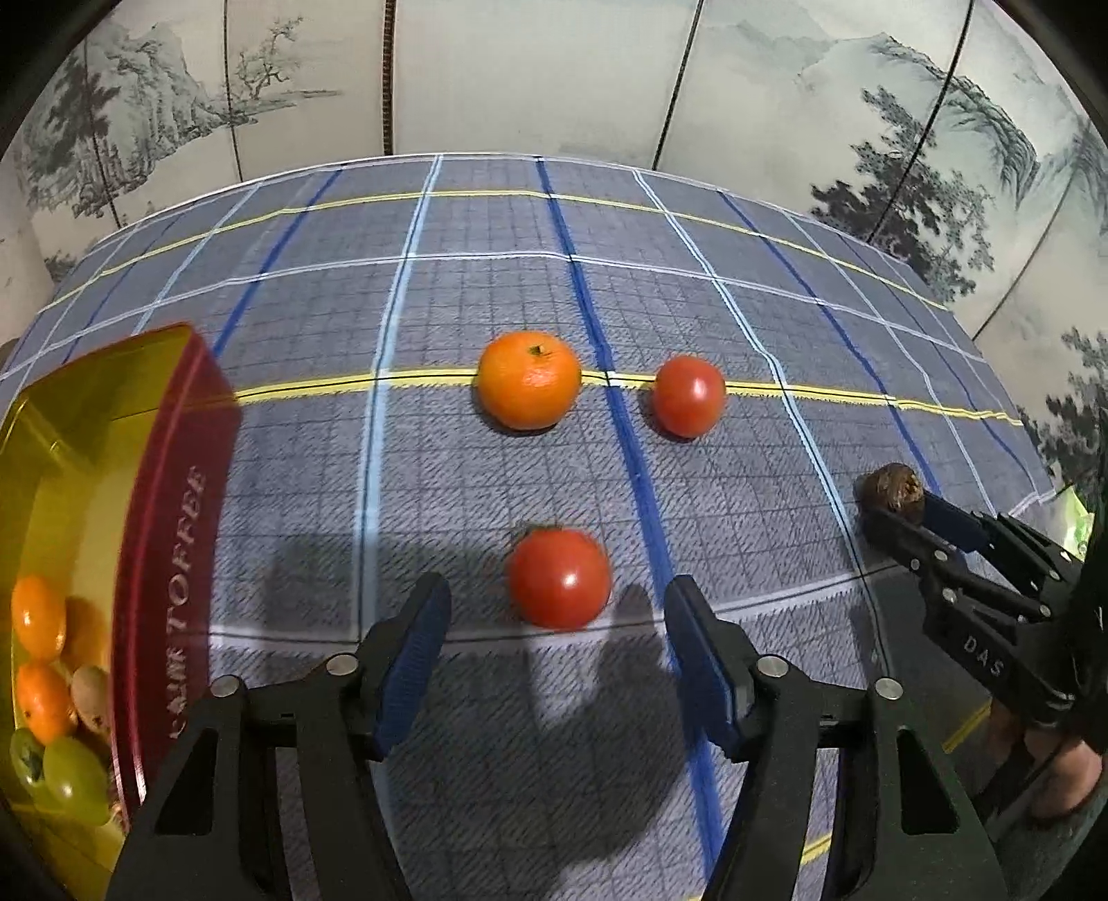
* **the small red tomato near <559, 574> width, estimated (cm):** 2.9
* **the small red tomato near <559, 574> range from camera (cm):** 11.1
